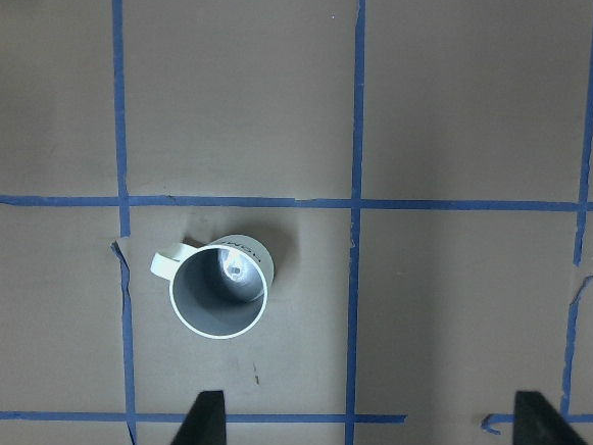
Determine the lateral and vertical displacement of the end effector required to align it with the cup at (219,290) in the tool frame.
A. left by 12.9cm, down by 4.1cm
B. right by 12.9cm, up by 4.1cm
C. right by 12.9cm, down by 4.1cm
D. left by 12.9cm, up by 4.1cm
A
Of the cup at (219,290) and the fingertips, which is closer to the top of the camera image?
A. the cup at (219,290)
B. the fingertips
A
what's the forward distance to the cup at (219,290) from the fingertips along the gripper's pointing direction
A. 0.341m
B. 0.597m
A
